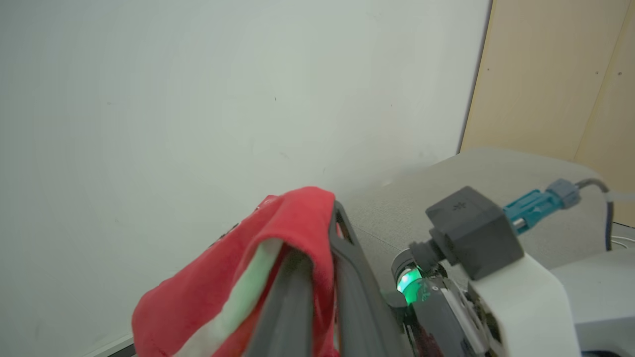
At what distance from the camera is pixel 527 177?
0.74 meters

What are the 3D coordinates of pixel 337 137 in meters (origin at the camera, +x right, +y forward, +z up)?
(0.069, 0.872, 0.187)

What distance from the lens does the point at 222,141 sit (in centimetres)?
60.7

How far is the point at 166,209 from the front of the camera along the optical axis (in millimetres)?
559

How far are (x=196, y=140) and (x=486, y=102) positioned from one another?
1.34m

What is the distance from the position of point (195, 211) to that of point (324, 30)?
2.065 ft

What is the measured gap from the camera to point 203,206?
0.62 meters

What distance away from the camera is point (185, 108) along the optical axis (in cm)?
52.9

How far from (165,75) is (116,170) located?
0.22m

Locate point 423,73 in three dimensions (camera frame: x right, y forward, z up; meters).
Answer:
(0.491, 1.111, 0.540)

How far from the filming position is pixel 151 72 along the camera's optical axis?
47.0 cm

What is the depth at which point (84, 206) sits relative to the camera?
0.45 m

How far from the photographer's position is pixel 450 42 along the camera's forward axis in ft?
3.90

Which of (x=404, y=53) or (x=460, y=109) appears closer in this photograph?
(x=404, y=53)

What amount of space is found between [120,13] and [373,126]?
823 mm

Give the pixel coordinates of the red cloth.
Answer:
[208, 292]

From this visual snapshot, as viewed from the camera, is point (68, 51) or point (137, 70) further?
point (137, 70)

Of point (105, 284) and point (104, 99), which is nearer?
point (104, 99)
